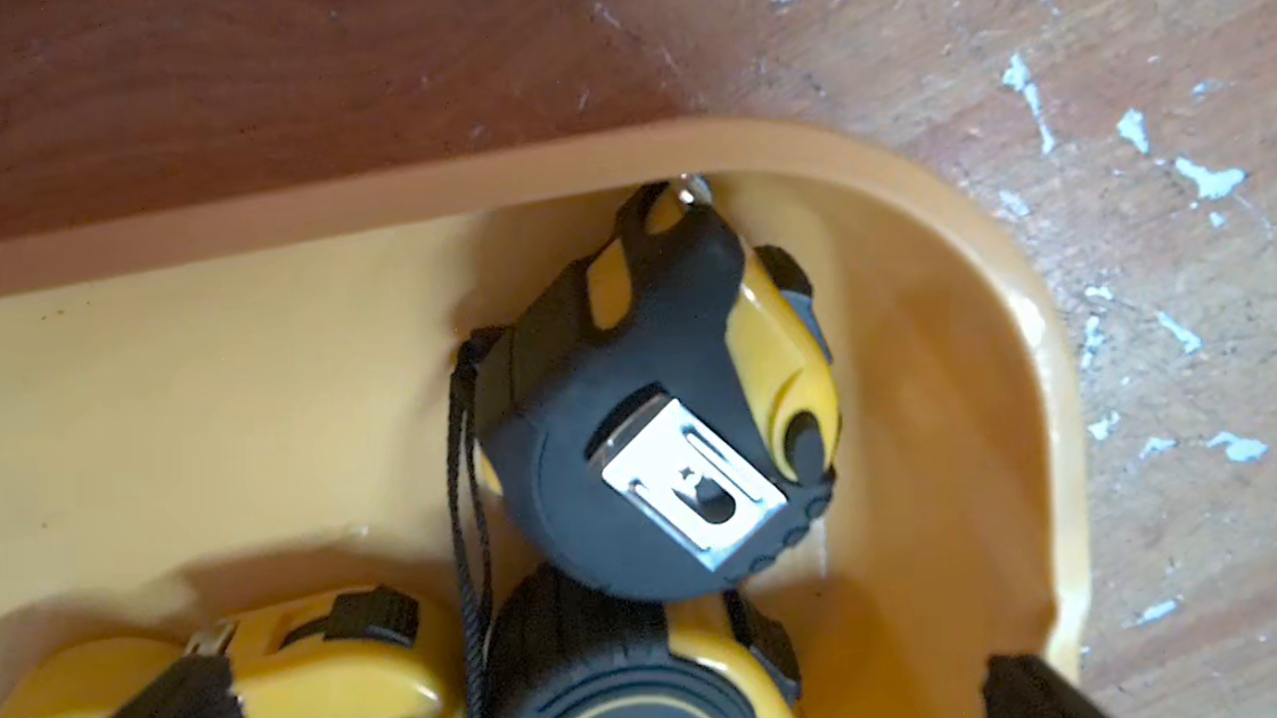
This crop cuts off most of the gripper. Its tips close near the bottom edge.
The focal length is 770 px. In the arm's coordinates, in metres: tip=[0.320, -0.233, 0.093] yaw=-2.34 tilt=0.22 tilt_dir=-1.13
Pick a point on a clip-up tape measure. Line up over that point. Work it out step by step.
Clip-up tape measure: pixel (657, 414)
Where the gripper would land: (573, 516)
Error right in the image: about 0.013 m
Error up in the image: about 0.020 m
Image right, in the arm's axes = (cos(yaw), sin(yaw)) = (cos(-2.34), sin(-2.34)) = (-0.696, -0.718)
Image up, in the arm's axes = (-sin(yaw), cos(yaw)) = (0.718, -0.696)
Move = error right * image right + error up * image up = 0.013 * (-0.696, -0.718) + 0.020 * (0.718, -0.696) = (0.005, -0.023) m
Target = tip + move = (0.320, -0.233) + (0.005, -0.023) = (0.325, -0.256) m
Length of the move = sqrt(0.005^2 + (-0.023)^2) = 0.024 m
Lined up to begin with (within 0.02 m)? 0.024 >= 0.02, so no
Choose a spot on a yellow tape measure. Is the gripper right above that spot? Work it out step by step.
Yellow tape measure: pixel (320, 698)
Where the gripper would land: (573, 516)
Error right in the image: about -0.051 m
Error up in the image: about -0.045 m
Image right, in the arm's axes = (cos(yaw), sin(yaw)) = (cos(-2.34), sin(-2.34)) = (-0.696, -0.718)
Image up, in the arm's axes = (-sin(yaw), cos(yaw)) = (0.718, -0.696)
Move = error right * image right + error up * image up = -0.051 * (-0.696, -0.718) + (-0.045) * (0.718, -0.696) = (0.003, 0.068) m
Target = tip + move = (0.320, -0.233) + (0.003, 0.068) = (0.323, -0.165) m
Length of the move = sqrt(0.003^2 + 0.068^2) = 0.068 m
Lined up (within 0.02 m)? 0.068 >= 0.02, so no
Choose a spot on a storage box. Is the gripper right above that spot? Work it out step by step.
Storage box: pixel (84, 424)
Where the gripper would land: (573, 516)
Error right in the image: about -0.101 m
Error up in the image: about 0.001 m
Image right, in the arm's axes = (cos(yaw), sin(yaw)) = (cos(-2.34), sin(-2.34)) = (-0.696, -0.718)
Image up, in the arm's axes = (-sin(yaw), cos(yaw)) = (0.718, -0.696)
Move = error right * image right + error up * image up = -0.101 * (-0.696, -0.718) + 0.001 * (0.718, -0.696) = (0.071, 0.072) m
Target = tip + move = (0.320, -0.233) + (0.071, 0.072) = (0.391, -0.161) m
Length of the move = sqrt(0.071^2 + 0.072^2) = 0.101 m
Lined up (within 0.02 m)? 0.101 >= 0.02, so no
